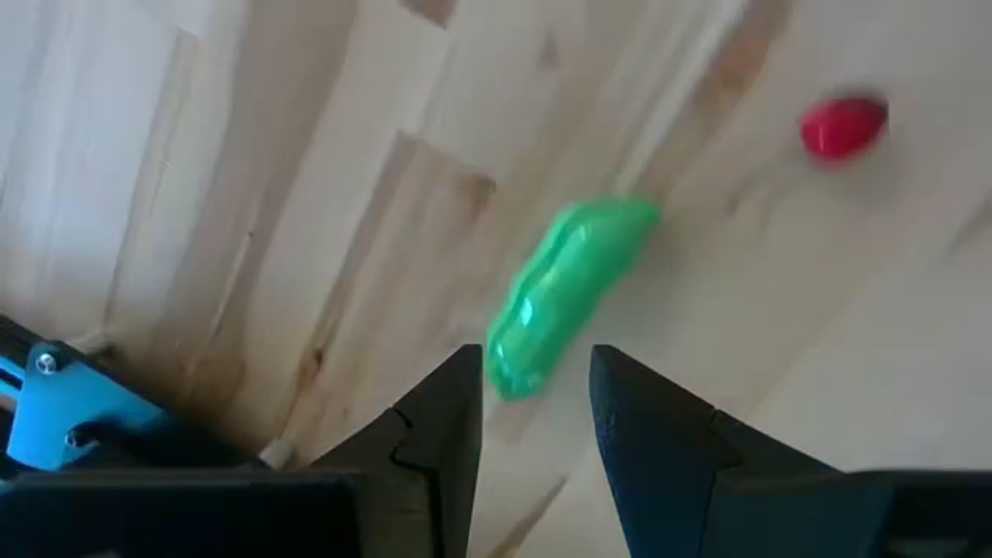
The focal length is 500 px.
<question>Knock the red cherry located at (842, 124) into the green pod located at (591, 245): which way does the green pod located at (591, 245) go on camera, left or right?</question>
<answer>Left</answer>
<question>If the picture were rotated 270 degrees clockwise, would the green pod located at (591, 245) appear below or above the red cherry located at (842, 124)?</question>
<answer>Below</answer>
